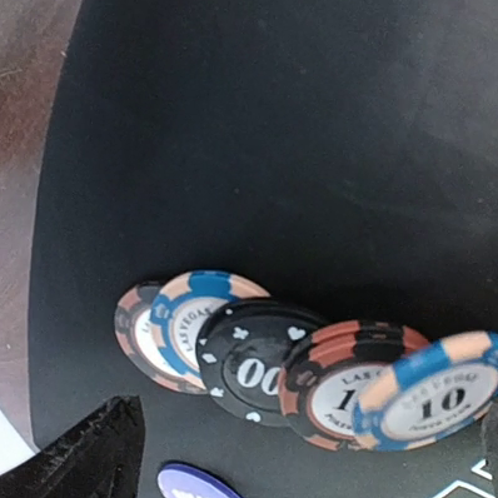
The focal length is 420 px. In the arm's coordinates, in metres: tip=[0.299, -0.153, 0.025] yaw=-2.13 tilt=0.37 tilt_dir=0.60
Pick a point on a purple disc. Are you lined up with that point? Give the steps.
Purple disc: at (182, 481)
Going straight down, the gripper lands at: (313, 426)
Gap right in the image ≈ -0.061 m
Gap up in the image ≈ -0.068 m
Image right, in the arm's axes = (cos(yaw), sin(yaw)) = (cos(-2.13), sin(-2.13)) = (-0.531, -0.848)
Image up, in the arm's axes = (-sin(yaw), cos(yaw)) = (0.848, -0.531)
Move = gap right × image right + gap up × image up = -0.061 × (-0.531, -0.848) + (-0.068) × (0.848, -0.531) = (-0.025, 0.088) m
Target = tip + move = (0.299, -0.153) + (-0.025, 0.088) = (0.274, -0.065) m
Length of the move = √((-0.025)² + 0.088²) = 0.091 m
Lined up (within 0.02 m)? 0.091 ≥ 0.02, so no
